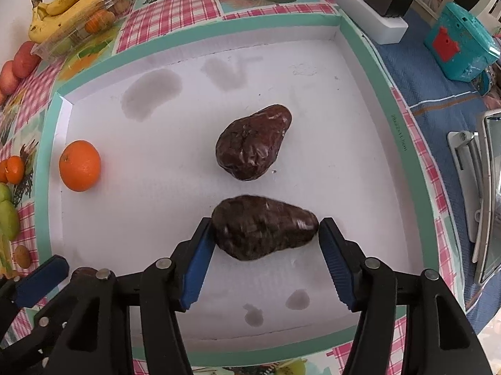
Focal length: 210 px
* **required jaw opening for the dark wrinkled fruit seen at column 252, row 227:** 0.032 meters
* **the dark wrinkled fruit seen at column 252, row 227 camera depth:** 0.104 meters
* **the shallow mint-rimmed tray seen at column 347, row 162 → the dark wrinkled fruit seen at column 252, row 227 length:** 0.080 meters
* **approx. length of the dark wrinkled fruit seen at column 252, row 227:** 0.054 meters
